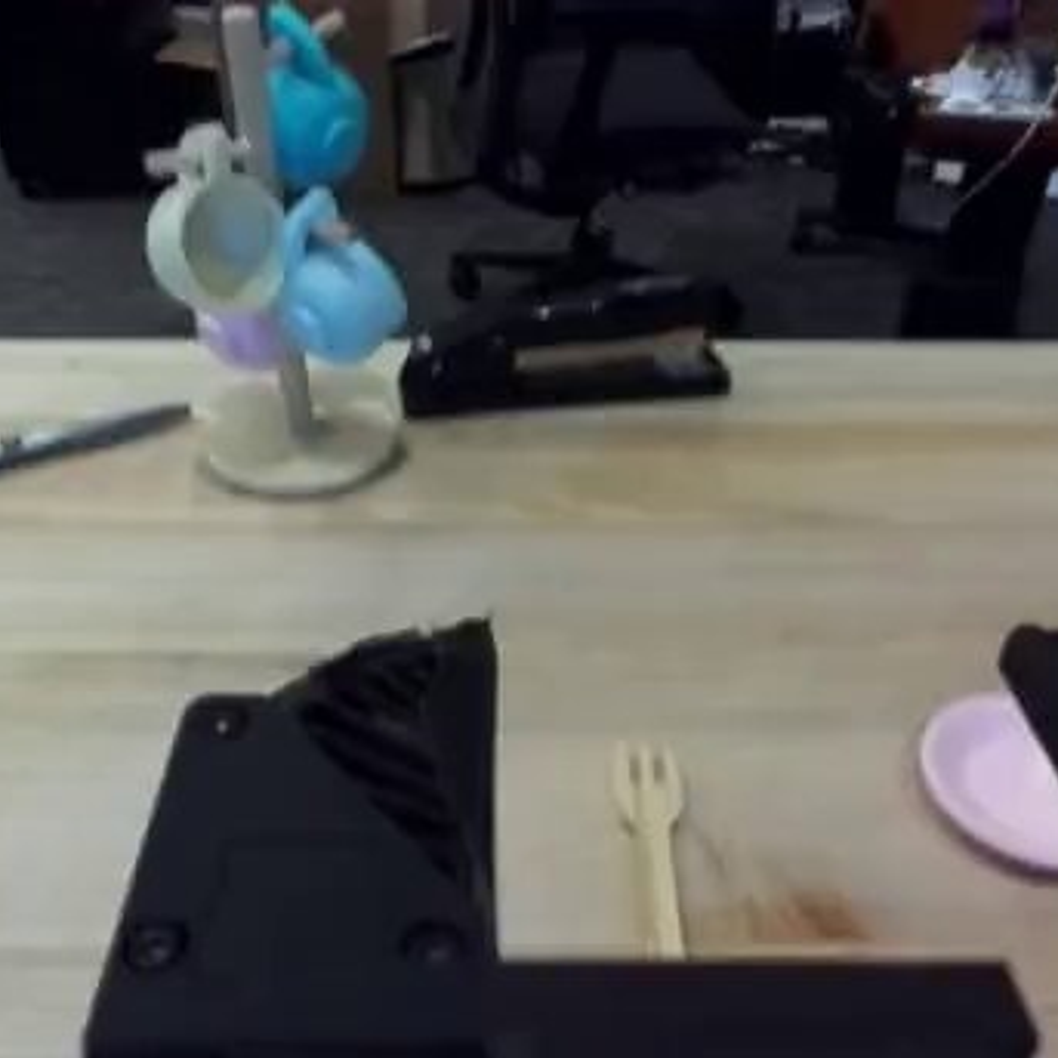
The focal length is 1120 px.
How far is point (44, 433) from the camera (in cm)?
58.0
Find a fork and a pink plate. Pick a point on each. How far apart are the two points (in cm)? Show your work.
Fork: pixel (652, 834), depth ≈ 40.1 cm
Pink plate: pixel (1000, 785), depth ≈ 41.5 cm
Gap across the image ≈ 13.2 cm
Depth gap = 41.5 − 40.1 = 1.4 cm
Total distance = √(gap across the image² + depth gap²) = √(13.2² + 1.4²) = 13.3 cm
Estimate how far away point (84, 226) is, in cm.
295.7
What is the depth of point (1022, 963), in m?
0.365
